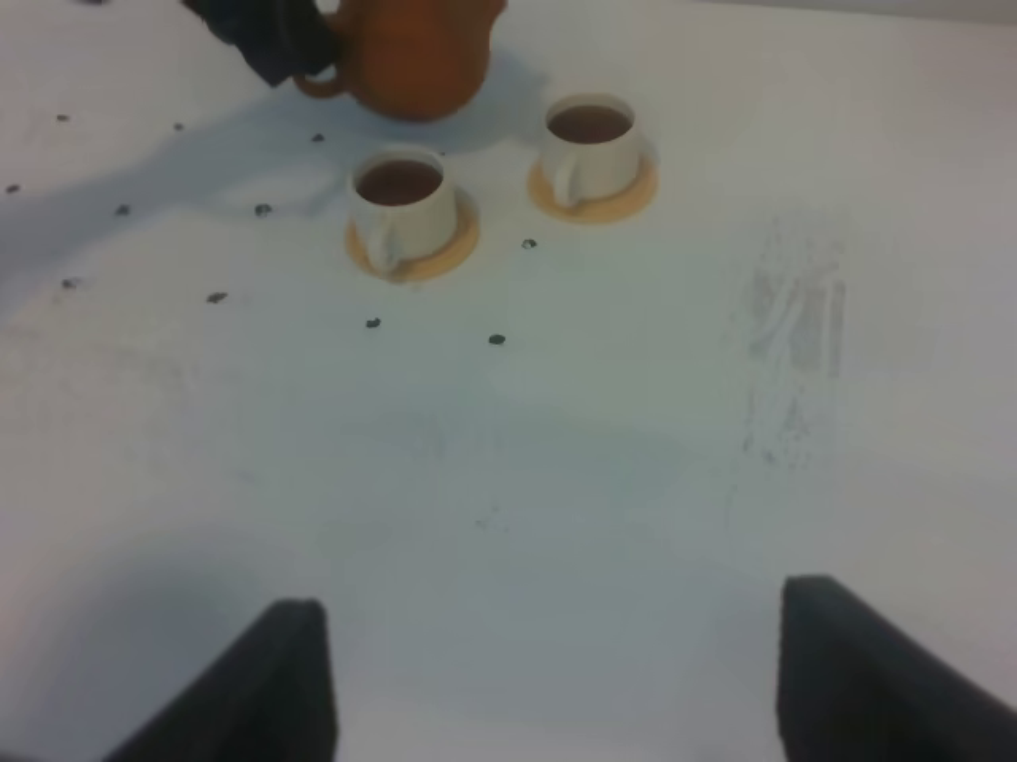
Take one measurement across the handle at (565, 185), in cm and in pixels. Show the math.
Physical span ≈ 2.8 cm
Edges: (565, 156), (565, 207)
Apparent span = 207 − 156 = 51 px
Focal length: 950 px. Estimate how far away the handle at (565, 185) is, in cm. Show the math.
Distance = focal length × physical span / apparent span = 950 × 2.8 / 51 = 52.2 cm
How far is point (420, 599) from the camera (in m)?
0.390
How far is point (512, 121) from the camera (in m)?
0.611
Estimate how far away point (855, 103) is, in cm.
59.3
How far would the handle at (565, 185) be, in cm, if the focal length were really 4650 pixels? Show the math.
Distance = focal length × physical span / apparent span = 4650 × 2.8 / 51 = 255.3 cm
